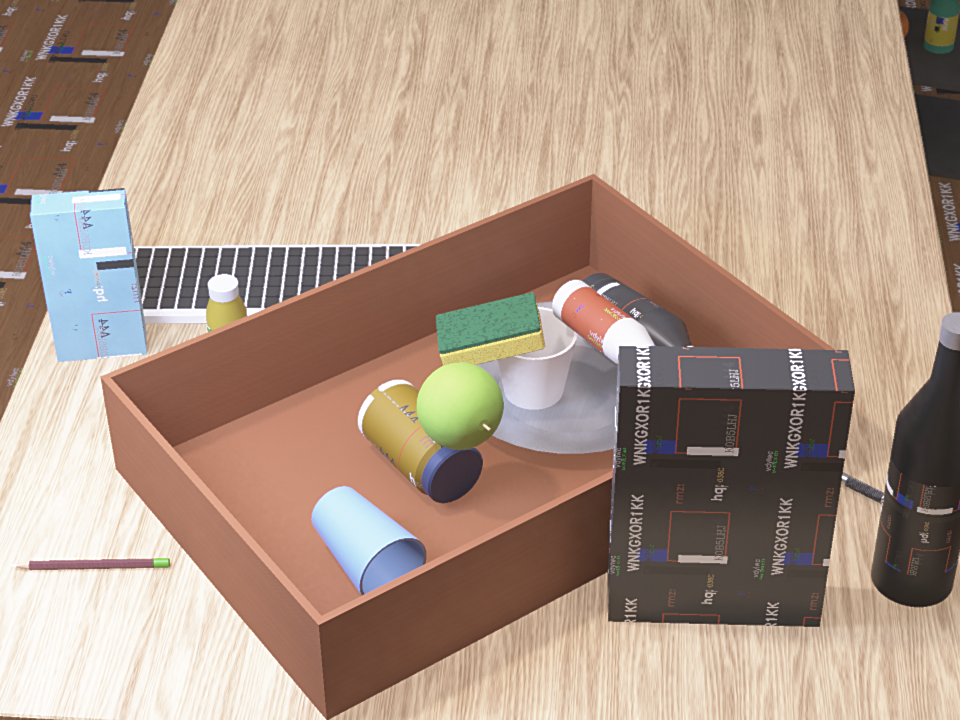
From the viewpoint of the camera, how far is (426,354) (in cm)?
206.9

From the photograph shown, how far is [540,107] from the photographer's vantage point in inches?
96.95

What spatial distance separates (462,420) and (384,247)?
0.453 metres

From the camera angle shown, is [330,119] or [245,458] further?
[330,119]

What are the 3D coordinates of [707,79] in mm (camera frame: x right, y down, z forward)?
(295, -364, 2513)

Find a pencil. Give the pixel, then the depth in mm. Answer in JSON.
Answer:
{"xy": [95, 564], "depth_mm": 1819}

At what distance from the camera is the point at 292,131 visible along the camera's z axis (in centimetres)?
242.2

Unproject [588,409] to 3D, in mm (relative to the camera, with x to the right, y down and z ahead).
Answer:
(112, 51, 1990)

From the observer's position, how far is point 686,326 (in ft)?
6.801

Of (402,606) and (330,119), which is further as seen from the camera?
(330,119)

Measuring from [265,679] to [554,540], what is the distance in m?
0.285

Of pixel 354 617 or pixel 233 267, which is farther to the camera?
pixel 233 267

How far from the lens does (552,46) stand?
8.473 feet

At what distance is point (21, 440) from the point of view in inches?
77.53

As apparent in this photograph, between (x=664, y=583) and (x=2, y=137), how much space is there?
2.276m

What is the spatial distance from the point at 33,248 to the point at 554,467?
1.699 meters

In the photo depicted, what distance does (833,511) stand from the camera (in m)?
1.669

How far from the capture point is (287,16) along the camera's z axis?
2.651 m
